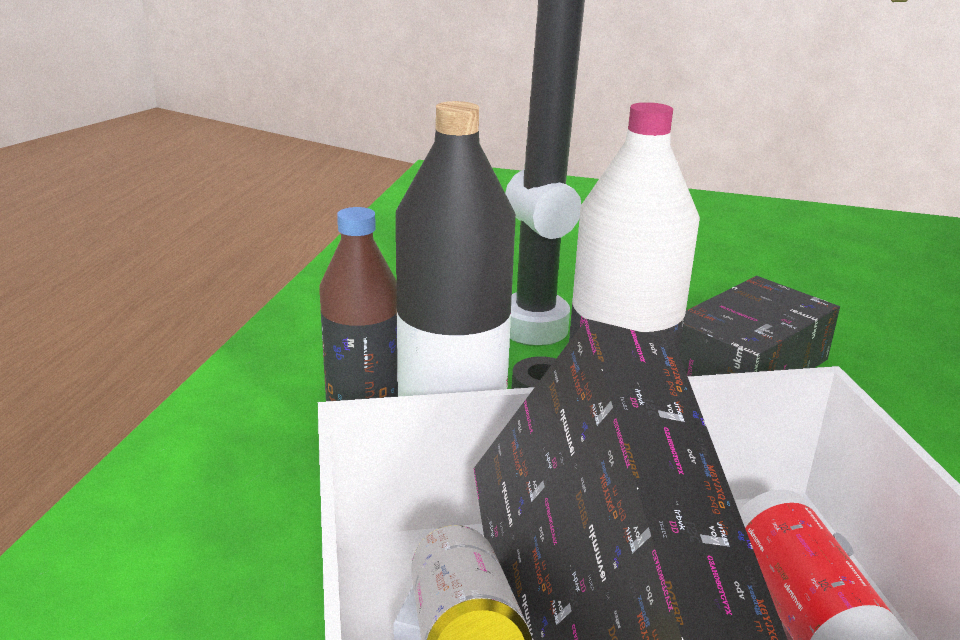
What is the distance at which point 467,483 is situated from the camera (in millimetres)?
685

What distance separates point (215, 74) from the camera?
4.252 metres

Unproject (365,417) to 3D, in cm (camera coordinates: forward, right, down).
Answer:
(64.2, -8.1, 6.9)

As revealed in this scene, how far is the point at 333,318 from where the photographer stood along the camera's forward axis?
0.736 m

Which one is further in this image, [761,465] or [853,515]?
[761,465]

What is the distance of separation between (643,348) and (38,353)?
221.3cm

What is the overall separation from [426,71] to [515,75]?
408mm

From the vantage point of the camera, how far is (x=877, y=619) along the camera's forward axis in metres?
0.547

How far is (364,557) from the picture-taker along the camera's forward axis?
0.669 m

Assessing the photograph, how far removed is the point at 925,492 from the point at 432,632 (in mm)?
359

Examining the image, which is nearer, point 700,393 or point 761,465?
point 700,393

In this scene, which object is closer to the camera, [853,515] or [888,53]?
[853,515]

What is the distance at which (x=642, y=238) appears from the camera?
0.637m

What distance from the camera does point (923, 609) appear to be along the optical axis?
607mm

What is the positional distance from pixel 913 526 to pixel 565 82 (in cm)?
48.4

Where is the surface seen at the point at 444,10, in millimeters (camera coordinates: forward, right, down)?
(3502, -137, -1197)

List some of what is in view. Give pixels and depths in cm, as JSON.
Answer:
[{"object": "box", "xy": [757, 330], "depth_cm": 87.5}]

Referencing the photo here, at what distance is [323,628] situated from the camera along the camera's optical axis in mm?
611
